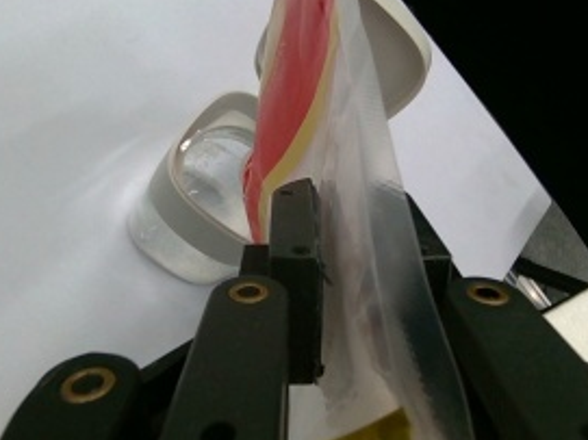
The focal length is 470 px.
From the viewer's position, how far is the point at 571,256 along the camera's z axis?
1.45 m

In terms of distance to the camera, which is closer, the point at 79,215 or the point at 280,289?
the point at 280,289

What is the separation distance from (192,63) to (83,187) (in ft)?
0.41

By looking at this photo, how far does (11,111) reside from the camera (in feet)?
0.92

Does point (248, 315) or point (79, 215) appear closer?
point (248, 315)

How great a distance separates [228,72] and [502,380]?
34.1cm

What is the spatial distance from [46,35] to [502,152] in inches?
16.48

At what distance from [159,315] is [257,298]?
0.23 meters

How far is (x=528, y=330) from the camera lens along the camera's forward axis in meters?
0.07

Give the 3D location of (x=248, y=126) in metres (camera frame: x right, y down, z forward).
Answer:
(-0.025, -0.050, 0.254)

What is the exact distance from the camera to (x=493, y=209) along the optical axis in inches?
17.88

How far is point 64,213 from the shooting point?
27.8 centimetres

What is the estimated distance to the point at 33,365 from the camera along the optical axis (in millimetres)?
250

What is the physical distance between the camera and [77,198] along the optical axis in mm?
284

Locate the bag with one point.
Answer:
(298, 85)

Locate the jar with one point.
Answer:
(194, 187)

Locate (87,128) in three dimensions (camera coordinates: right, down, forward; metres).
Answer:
(-0.132, -0.058, 0.298)

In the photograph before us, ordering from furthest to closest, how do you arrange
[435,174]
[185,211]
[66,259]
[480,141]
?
[480,141] → [435,174] → [66,259] → [185,211]

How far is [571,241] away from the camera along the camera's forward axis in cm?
146.0
